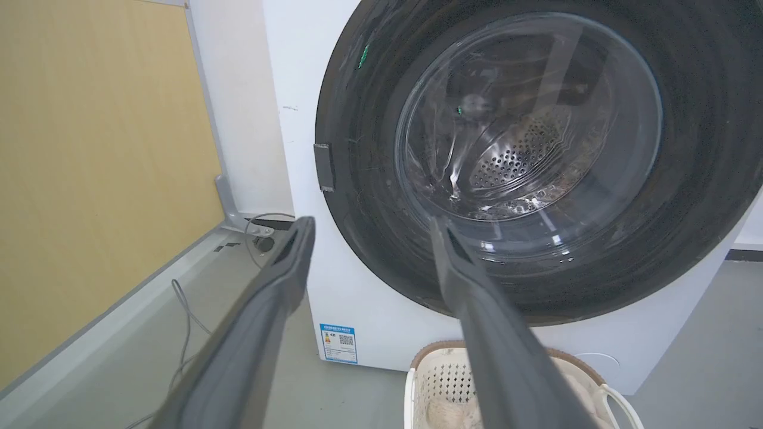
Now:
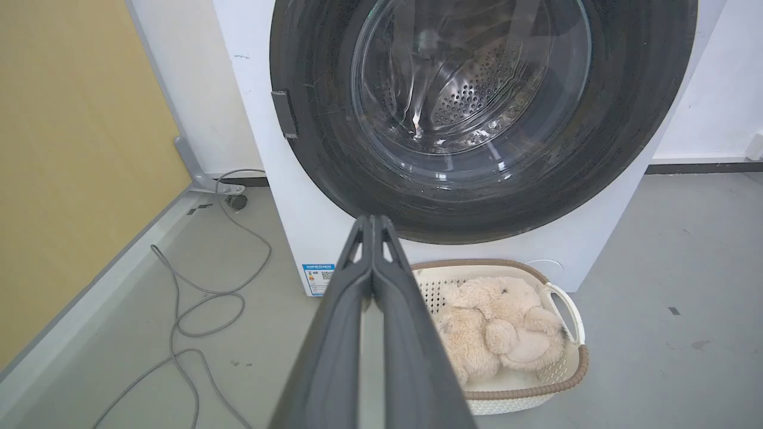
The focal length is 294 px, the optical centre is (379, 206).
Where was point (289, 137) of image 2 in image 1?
[326, 190]
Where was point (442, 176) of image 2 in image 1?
[488, 246]
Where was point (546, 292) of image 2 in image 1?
[601, 395]
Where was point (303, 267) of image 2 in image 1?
[320, 326]
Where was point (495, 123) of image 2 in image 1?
[545, 191]
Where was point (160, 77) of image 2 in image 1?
[214, 120]
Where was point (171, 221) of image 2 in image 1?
[197, 256]
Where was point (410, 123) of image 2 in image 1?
[447, 181]
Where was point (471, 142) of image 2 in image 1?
[518, 209]
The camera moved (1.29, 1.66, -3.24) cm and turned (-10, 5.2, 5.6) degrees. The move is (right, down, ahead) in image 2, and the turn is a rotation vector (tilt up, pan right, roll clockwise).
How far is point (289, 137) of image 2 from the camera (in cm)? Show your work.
In image 1: (326, 190)
Lens distortion: small
Without the rotation = (326, 190) rotated by (10, -5.2, -5.6) degrees = (292, 144)
Parallax in y = 144 - 137 = 7 px, too small to triangulate
Depth ~ 40.1 cm
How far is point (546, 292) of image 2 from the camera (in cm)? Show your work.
In image 1: (601, 395)
Lens distortion: too large to triangulate
Depth ~ 52.0 cm
